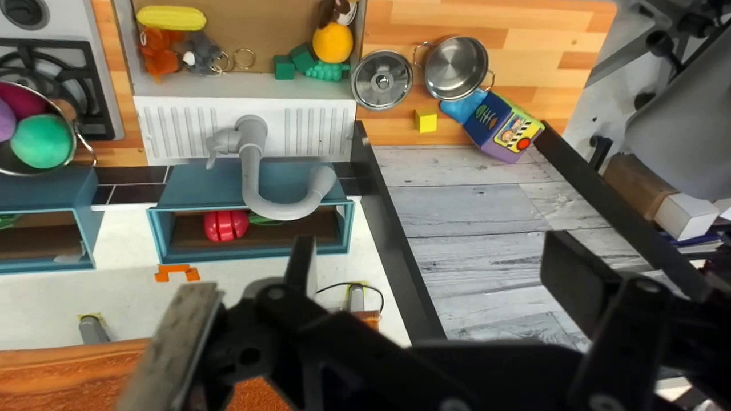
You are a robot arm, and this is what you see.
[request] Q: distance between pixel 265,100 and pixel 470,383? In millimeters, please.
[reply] ~580 millimeters
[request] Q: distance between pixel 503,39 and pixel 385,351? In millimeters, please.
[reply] ~646 millimeters
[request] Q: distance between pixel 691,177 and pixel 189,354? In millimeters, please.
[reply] ~1194 millimeters
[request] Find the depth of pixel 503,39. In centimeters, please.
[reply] Its depth is about 63.2 centimeters.
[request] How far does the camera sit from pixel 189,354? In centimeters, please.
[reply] 9.0 centimeters from the camera.
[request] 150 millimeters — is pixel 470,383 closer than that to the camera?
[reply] yes
